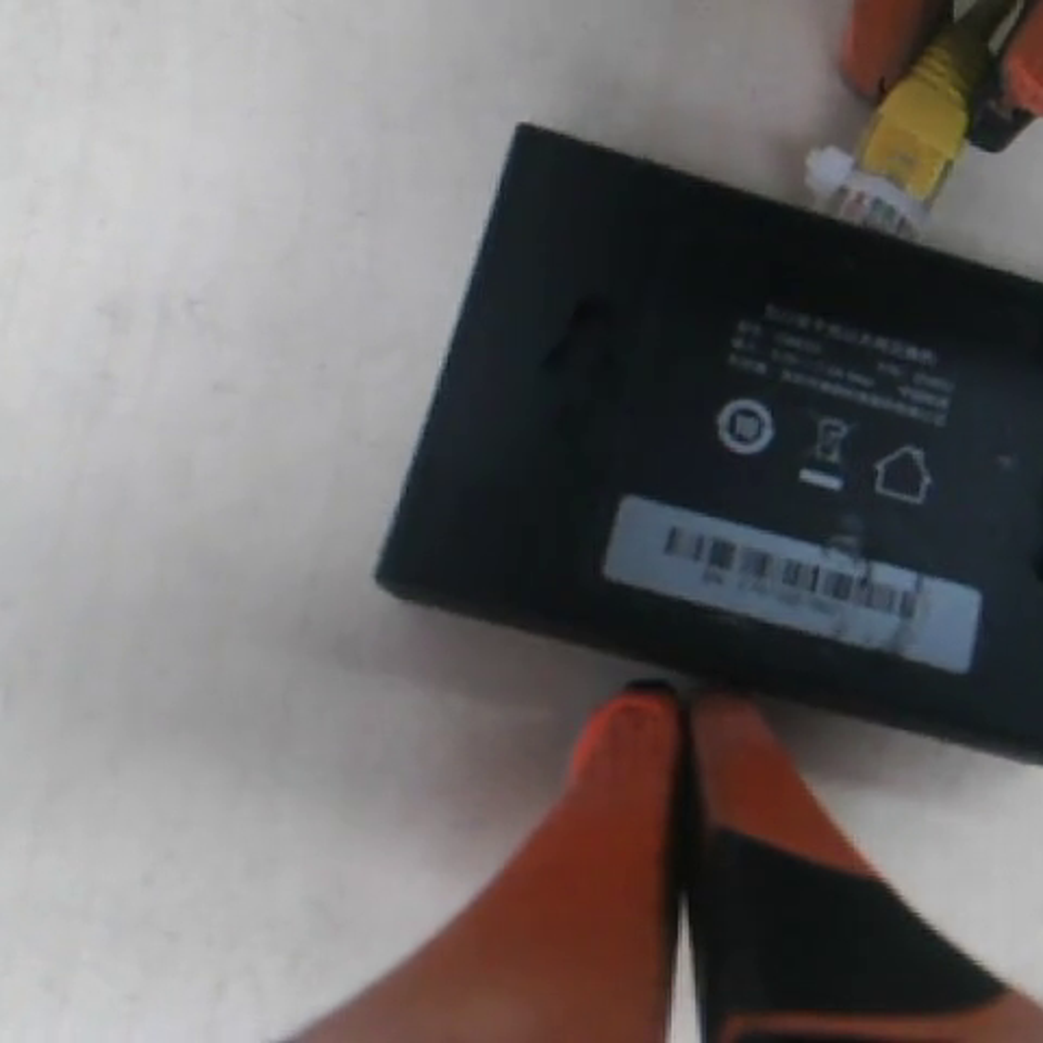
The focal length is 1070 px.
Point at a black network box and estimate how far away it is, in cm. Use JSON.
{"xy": [752, 444], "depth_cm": 11.6}
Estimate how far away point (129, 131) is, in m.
0.135
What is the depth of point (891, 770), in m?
0.133
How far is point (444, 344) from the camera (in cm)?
13.5
